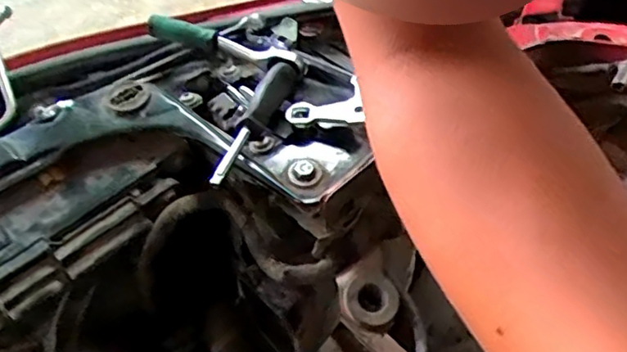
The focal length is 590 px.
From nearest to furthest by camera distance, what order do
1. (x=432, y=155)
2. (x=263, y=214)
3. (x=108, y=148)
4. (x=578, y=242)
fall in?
(x=578, y=242)
(x=432, y=155)
(x=108, y=148)
(x=263, y=214)

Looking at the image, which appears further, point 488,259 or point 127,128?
point 127,128

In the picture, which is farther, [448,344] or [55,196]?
[448,344]

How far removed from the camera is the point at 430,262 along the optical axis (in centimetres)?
24.4

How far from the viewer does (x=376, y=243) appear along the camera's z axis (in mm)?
440

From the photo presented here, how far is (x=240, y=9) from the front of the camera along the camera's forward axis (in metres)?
0.539

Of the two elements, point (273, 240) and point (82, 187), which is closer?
point (82, 187)

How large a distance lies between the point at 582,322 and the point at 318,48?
1.376 feet

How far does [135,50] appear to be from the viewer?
20.05 inches

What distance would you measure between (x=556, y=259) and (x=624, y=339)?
3.3 centimetres

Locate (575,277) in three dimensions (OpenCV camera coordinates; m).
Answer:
(0.092, 0.036, 0.205)

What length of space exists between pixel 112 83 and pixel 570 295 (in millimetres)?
397

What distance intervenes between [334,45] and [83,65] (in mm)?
234

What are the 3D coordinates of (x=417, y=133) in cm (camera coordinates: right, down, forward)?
(4.3, -1.8, 24.1)

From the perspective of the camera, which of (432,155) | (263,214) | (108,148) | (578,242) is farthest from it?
(263,214)

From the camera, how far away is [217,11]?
52.9 cm

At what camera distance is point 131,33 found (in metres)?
0.518

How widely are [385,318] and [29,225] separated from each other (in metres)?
0.265

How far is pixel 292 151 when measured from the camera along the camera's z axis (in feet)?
1.459

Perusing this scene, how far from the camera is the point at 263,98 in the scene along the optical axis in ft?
1.480

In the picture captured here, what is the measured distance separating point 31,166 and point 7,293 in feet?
0.300

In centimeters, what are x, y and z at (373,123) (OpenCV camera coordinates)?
(2.7, -2.4, 26.7)

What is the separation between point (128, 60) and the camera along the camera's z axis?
1.664 ft
